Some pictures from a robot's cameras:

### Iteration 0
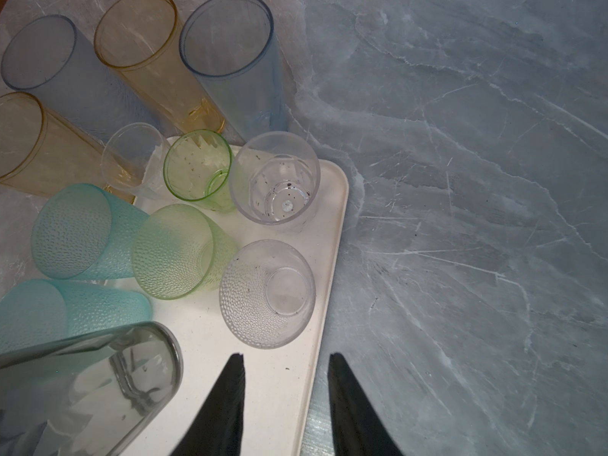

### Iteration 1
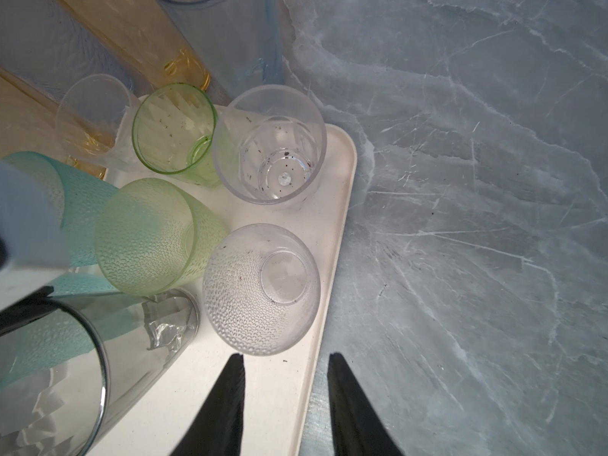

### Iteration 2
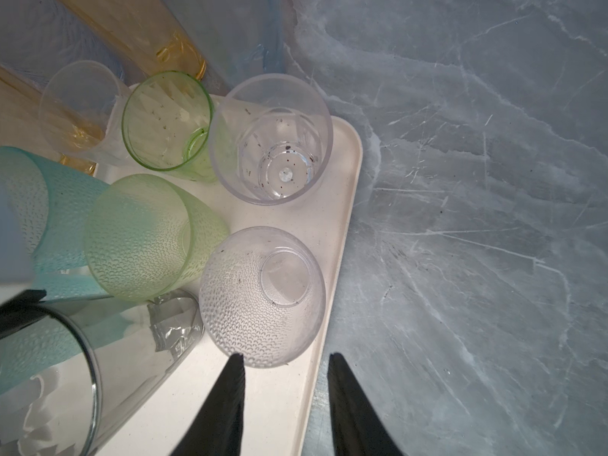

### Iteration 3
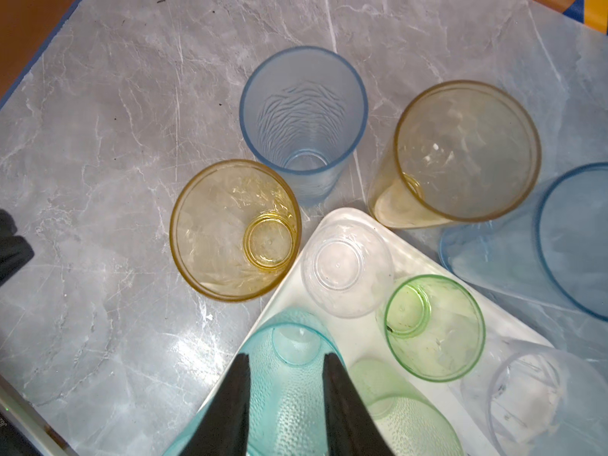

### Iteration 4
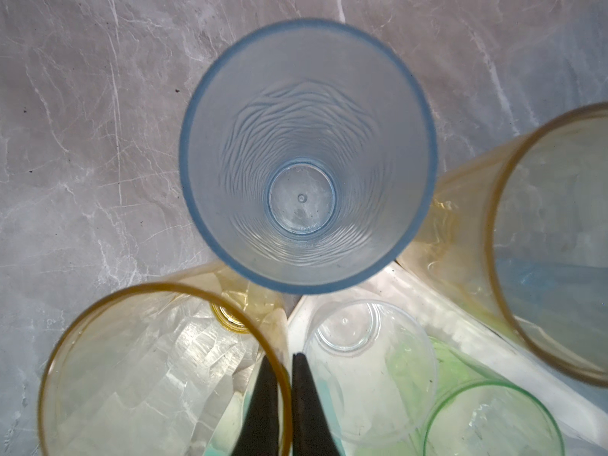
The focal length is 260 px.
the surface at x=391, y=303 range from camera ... 0.214 m.
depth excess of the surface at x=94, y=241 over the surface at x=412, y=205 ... 0.134 m.
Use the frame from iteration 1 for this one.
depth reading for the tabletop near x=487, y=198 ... 0.255 m.
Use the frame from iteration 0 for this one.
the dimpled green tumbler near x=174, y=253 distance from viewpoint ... 0.211 m.
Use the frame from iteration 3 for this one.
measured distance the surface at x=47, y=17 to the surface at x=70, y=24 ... 0.068 m.
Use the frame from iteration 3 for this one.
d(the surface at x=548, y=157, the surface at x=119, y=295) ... 0.510 m.
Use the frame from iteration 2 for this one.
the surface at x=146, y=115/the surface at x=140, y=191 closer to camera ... The surface at x=140, y=191.
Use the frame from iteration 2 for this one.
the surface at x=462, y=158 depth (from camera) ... 0.248 m.
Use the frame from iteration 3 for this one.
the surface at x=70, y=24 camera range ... 0.336 m.
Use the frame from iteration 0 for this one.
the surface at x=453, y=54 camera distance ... 0.339 m.
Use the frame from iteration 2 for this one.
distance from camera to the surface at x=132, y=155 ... 0.185 m.
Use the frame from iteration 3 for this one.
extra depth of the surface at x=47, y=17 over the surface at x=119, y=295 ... 0.063 m.
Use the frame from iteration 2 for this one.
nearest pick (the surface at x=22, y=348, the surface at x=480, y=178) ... The surface at x=22, y=348.
